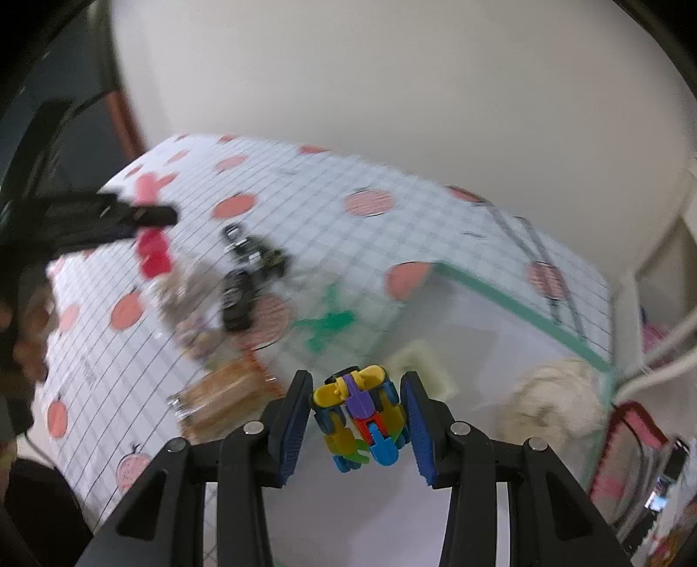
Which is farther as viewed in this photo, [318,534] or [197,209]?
[197,209]

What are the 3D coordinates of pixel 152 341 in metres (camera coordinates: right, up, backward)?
(-0.223, -0.038, -0.235)

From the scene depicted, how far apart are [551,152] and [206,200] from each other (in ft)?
1.840

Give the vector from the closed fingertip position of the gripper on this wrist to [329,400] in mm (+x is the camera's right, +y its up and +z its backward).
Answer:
(-11, -1, 25)

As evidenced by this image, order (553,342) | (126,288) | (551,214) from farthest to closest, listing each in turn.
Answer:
(551,214), (126,288), (553,342)

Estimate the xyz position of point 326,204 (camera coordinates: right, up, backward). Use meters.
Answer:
(-0.037, 0.139, -0.345)

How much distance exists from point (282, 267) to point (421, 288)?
0.467ft

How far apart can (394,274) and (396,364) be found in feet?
0.367

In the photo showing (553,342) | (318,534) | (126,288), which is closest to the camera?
(318,534)

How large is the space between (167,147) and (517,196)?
963 millimetres

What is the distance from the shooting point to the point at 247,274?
257mm

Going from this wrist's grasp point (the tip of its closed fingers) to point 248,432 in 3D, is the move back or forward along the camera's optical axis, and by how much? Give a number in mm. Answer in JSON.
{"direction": "back", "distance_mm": 54}

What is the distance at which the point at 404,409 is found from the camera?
110 mm

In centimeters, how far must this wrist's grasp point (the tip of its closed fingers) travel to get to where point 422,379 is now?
8.0

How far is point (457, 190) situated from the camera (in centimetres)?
36.6

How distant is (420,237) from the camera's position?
1.012 feet

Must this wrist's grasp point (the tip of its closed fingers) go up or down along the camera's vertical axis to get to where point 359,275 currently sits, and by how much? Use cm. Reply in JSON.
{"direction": "up", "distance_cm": 6.9}

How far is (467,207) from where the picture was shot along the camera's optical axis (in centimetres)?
34.3

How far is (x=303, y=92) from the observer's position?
16.74 inches

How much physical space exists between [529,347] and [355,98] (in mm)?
496

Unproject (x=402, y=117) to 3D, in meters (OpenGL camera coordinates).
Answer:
(0.087, 0.338, -0.385)

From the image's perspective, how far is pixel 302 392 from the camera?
105 millimetres

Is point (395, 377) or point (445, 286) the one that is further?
point (445, 286)

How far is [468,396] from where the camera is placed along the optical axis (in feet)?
0.661

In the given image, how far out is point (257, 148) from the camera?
473 mm

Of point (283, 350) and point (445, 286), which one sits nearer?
point (283, 350)

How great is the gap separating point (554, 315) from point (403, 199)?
0.250 meters
